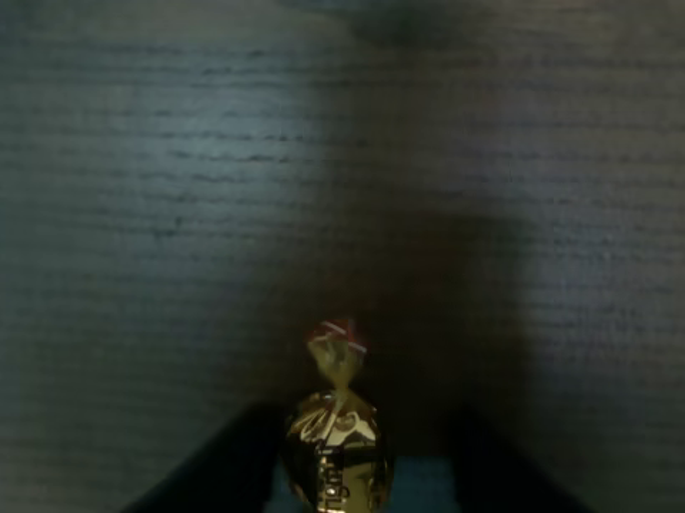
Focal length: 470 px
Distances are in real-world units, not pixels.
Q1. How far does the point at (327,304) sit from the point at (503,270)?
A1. 3 cm

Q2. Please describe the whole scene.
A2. A candy in a shiny gold wrapper with a reddish tip is at the bottom of the view, between dark, blurry shapes that look like gripper fingers. Behind it is a dark surface with wood-like grain, partly in shadow and with a pale sheen on the left. The picture is dim and fairly blurry.

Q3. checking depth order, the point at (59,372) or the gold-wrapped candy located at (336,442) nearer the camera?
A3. The gold-wrapped candy located at (336,442)

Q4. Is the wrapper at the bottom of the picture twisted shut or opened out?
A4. Twisted shut

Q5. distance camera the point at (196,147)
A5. 9 cm

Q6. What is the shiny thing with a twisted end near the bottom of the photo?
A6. A wrapped candy

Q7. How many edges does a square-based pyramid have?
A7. A square-based pyramid has eight edges.

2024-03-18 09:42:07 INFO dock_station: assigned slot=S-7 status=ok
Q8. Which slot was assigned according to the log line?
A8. S-7

